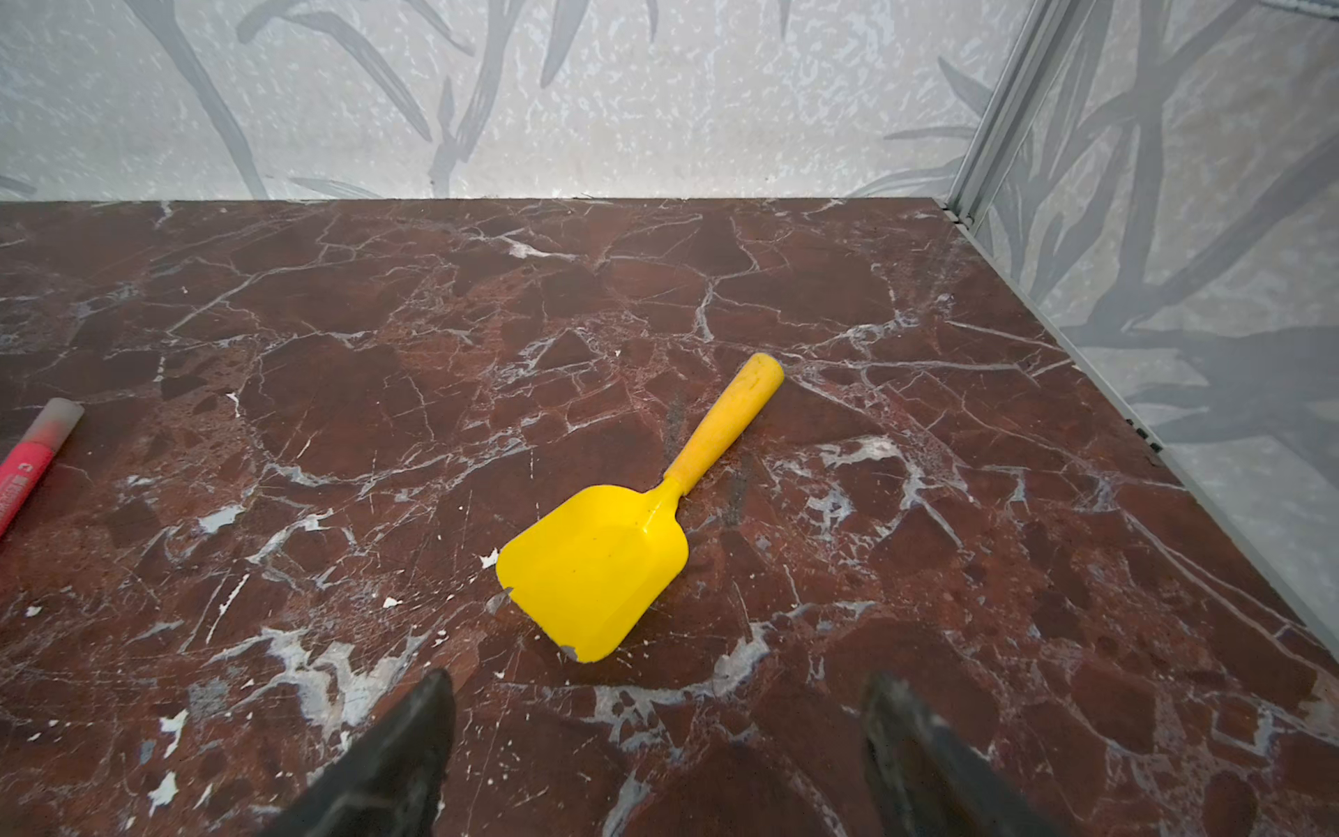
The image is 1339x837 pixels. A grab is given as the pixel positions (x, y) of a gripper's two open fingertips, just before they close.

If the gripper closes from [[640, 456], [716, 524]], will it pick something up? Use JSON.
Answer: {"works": true}

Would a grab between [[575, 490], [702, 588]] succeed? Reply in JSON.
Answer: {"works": true}

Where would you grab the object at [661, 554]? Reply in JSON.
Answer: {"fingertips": [[643, 467], [708, 515]]}

